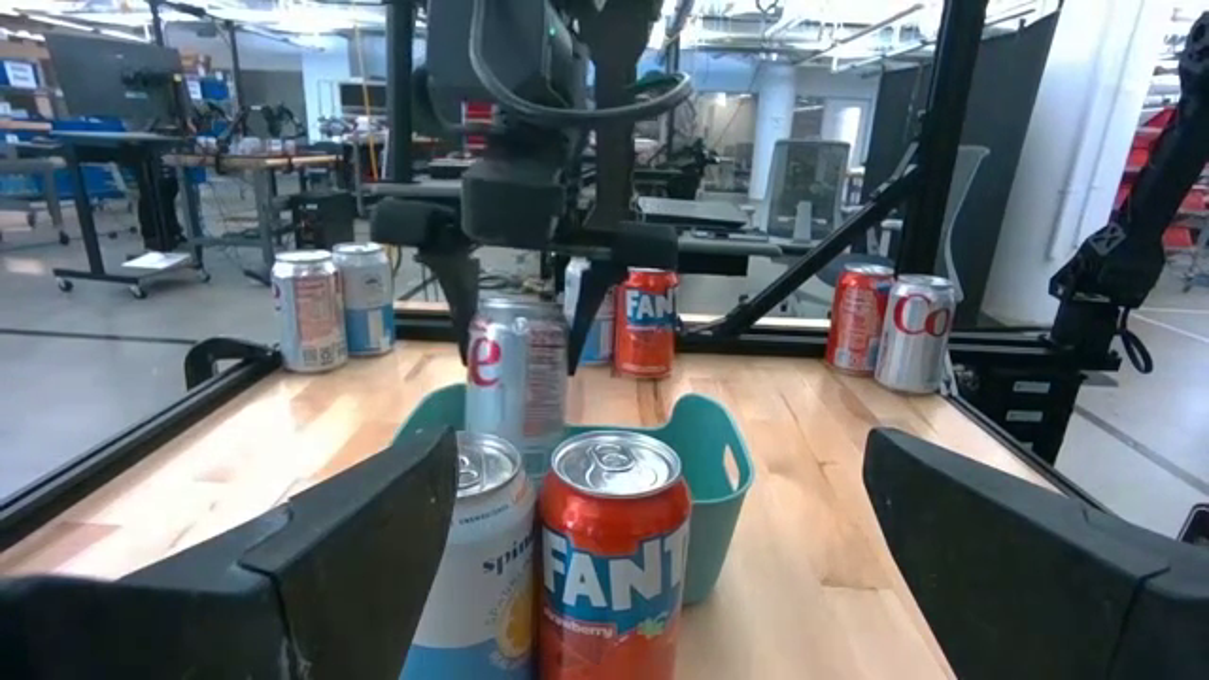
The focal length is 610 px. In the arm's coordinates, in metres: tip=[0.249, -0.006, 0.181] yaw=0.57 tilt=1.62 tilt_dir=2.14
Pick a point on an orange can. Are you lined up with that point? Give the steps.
Orange can: at (614, 490)
Going straight down, the gripper lands: below the image
Error right in the image ≈ -0.005 m
Error up in the image ≈ 0.103 m
Image right, in the arm's axes = (cos(yaw), sin(yaw)) = (cos(0.57), sin(0.57)) = (0.842, 0.540)
Image up, in the arm's axes = (-sin(yaw), cos(yaw)) = (-0.540, 0.842)
Move = error right × image right + error up × image up = -0.005 × (0.842, 0.540) + 0.103 × (-0.540, 0.842) = (-0.060, 0.084) m
New position = tip + move = (0.249, -0.006) + (-0.060, 0.084) = (0.189, 0.078) m
Distance to move = √((-0.060)² + 0.084²) = 0.103 m
Lined up (within 0.02 m)? 0.103 ≥ 0.02, so no
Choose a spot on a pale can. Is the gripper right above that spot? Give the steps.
Pale can: at (473, 643)
Going straight down, the gripper lands: below the image
Error right in the image ≈ -0.057 m
Error up in the image ≈ 0.093 m
Image right, in the arm's axes = (cos(yaw), sin(yaw)) = (cos(0.57), sin(0.57)) = (0.842, 0.540)
Image up, in the arm's axes = (-sin(yaw), cos(yaw)) = (-0.540, 0.842)
Move = error right × image right + error up × image up = -0.057 × (0.842, 0.540) + 0.093 × (-0.540, 0.842) = (-0.098, 0.048) m
New position = tip + move = (0.249, -0.006) + (-0.098, 0.048) = (0.151, 0.042) m
Distance to move = √((-0.098)² + 0.048²) = 0.109 m
Lined up (within 0.02 m)? 0.109 ≥ 0.02, so no
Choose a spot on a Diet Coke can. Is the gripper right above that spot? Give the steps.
Diet Coke can: at (518, 327)
Going straight down, the gripper lands: below the image
Error right in the image ≈ -0.056 m
Error up in the image ≈ 0.207 m
Image right, in the arm's axes = (cos(yaw), sin(yaw)) = (cos(0.57), sin(0.57)) = (0.842, 0.540)
Image up, in the arm's axes = (-sin(yaw), cos(yaw)) = (-0.540, 0.842)
Move = error right × image right + error up × image up = -0.056 × (0.842, 0.540) + 0.207 × (-0.540, 0.842) = (-0.159, 0.144) m
New position = tip + move = (0.249, -0.006) + (-0.159, 0.144) = (0.090, 0.138) m
Distance to move = √((-0.159)² + 0.144²) = 0.215 m
Lined up (within 0.02 m)? 0.215 ≥ 0.02, so no
